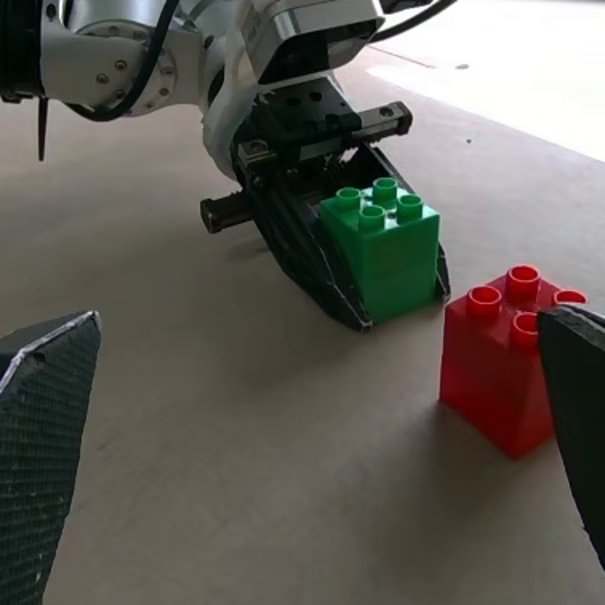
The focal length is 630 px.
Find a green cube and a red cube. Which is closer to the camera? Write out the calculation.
Green cube: pixel (384, 253), depth ≈ 21.5 cm
Red cube: pixel (503, 373), depth ≈ 16.8 cm
Compare the depths: 16.8 < 21.5
Answer: red cube
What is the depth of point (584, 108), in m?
0.36
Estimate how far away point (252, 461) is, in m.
0.18
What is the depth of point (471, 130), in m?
0.35
